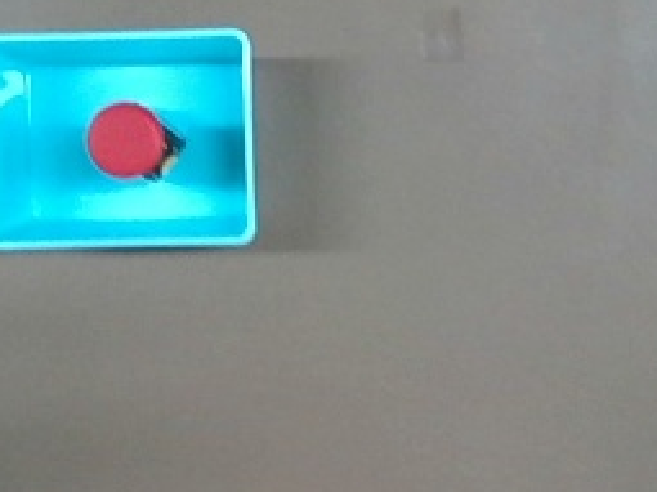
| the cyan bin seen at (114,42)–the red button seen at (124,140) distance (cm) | 6.2 |
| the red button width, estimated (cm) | 4.4 |
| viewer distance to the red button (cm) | 50.4 |
